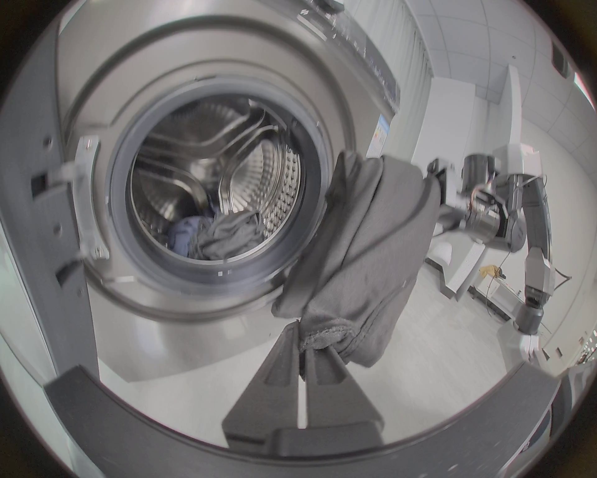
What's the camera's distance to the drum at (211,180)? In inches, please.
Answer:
About 15.8 inches.
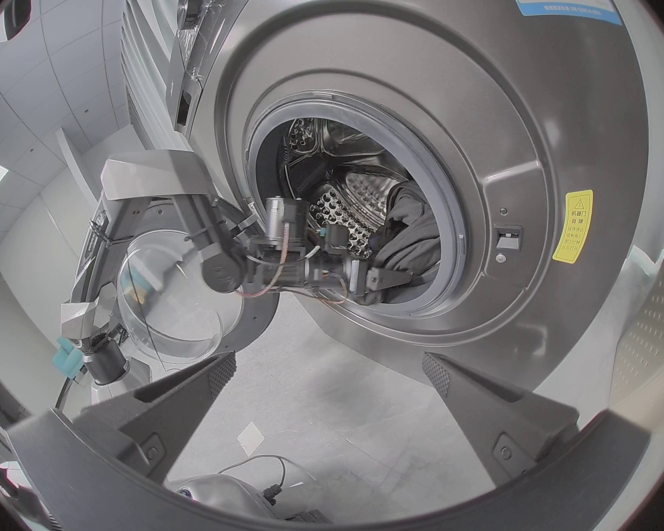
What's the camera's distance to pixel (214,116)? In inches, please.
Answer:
About 8.3 inches.
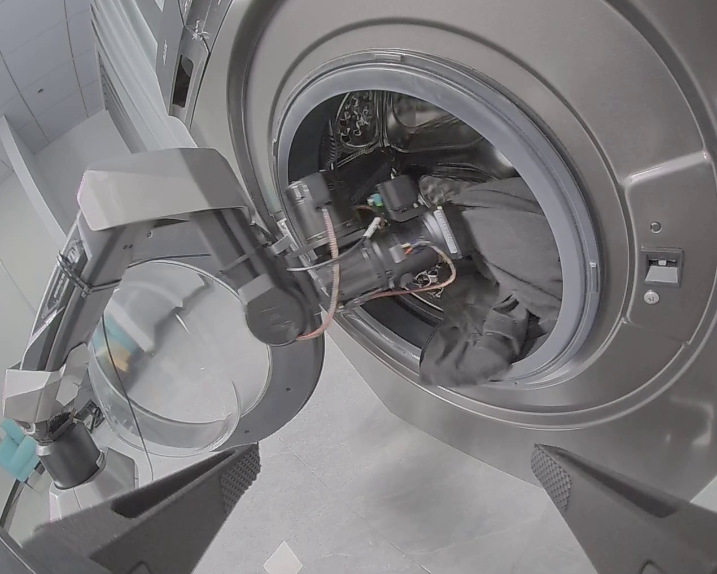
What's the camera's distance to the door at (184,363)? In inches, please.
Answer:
About 16.2 inches.
